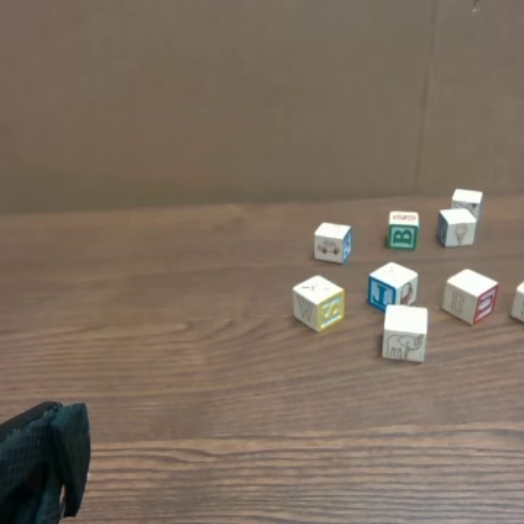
- Would a 11 centimetres slot accommodate the numbered cube at (318, 293) widthwise? (Y/N)
- Y
- How far is the numbered cube at (318, 293) from me, looking through this camera? Say it as you would aloud.
- thirty-eight centimetres
